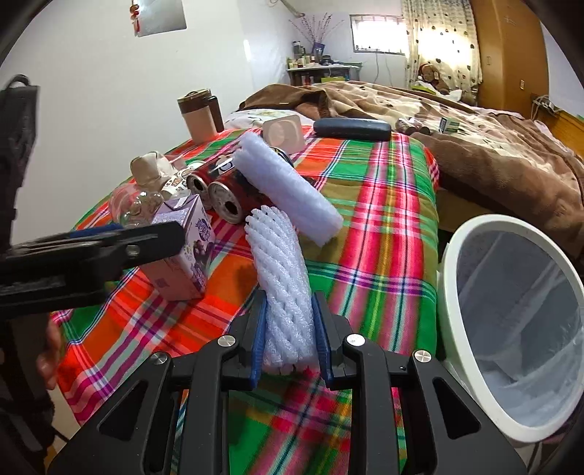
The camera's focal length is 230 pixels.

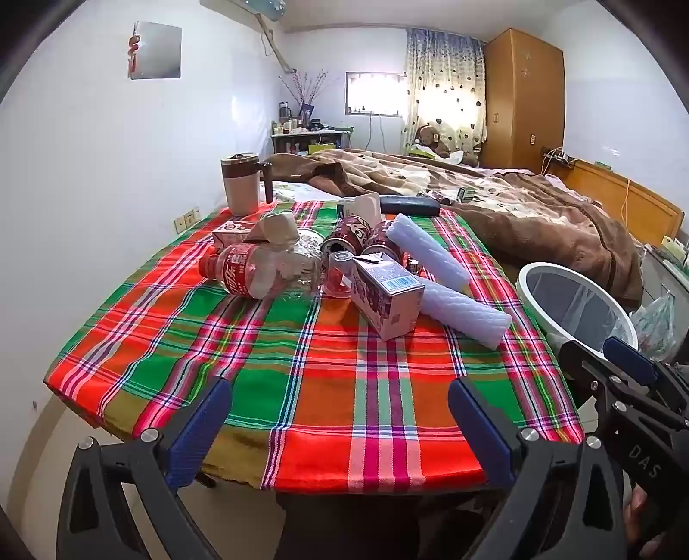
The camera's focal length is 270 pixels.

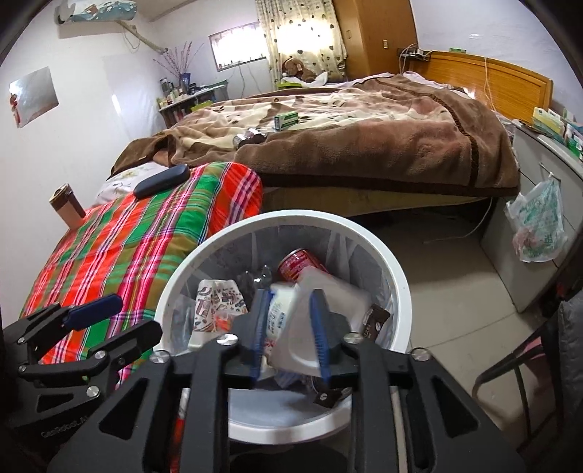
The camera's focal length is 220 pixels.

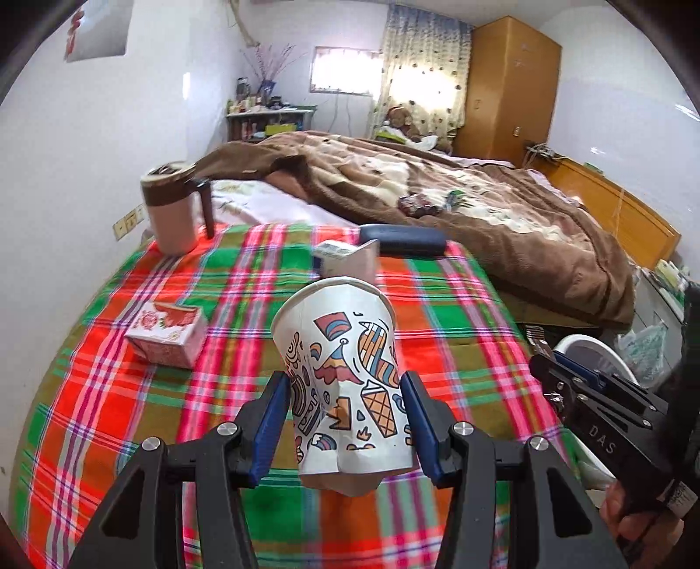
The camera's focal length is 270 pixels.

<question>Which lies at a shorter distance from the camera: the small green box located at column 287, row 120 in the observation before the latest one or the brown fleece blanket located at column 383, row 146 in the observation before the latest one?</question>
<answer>The brown fleece blanket</answer>
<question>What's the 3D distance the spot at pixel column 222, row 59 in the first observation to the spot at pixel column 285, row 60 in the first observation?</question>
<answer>Approx. 38.3 in</answer>
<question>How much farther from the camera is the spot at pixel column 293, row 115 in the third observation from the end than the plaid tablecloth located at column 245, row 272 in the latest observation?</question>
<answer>77.0 in</answer>
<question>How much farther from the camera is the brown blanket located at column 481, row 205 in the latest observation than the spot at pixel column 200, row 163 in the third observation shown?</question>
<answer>10.7 in</answer>
